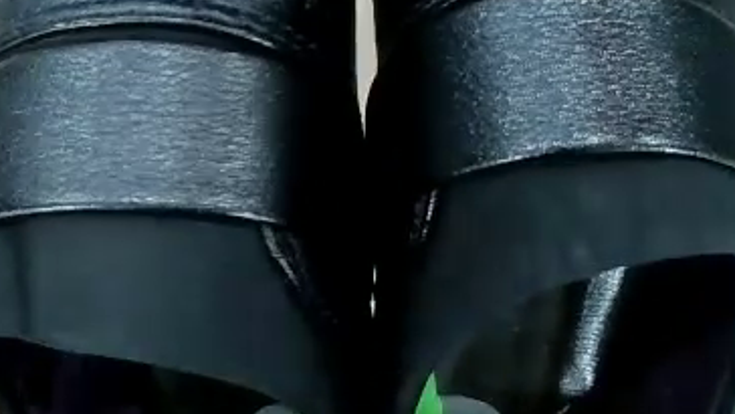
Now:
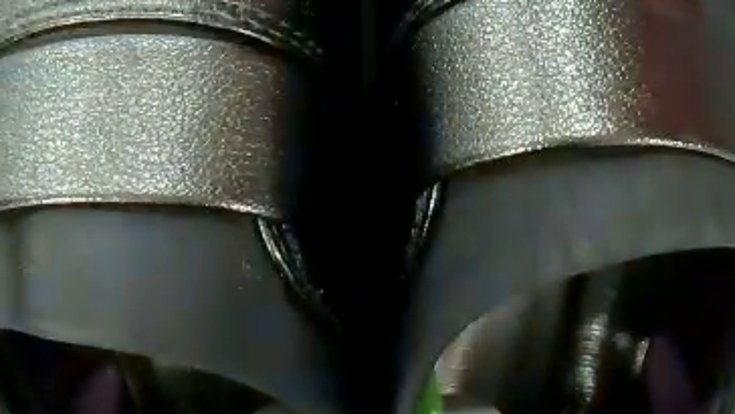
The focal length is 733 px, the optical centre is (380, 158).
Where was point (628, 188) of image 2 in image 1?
moved
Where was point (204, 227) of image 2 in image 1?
moved
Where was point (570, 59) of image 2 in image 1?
moved
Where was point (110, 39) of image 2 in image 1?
moved
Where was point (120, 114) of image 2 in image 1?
moved
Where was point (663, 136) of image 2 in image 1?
moved
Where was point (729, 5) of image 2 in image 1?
on the gripper
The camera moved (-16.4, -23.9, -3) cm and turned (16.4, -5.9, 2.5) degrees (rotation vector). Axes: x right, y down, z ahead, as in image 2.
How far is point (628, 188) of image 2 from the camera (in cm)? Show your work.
Match in image 1: it moved, so can't triangulate
Depth by eye ~ 9.0 cm
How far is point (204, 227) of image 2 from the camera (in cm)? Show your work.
Match in image 1: it moved, so can't triangulate
Depth by eye ~ 9.0 cm
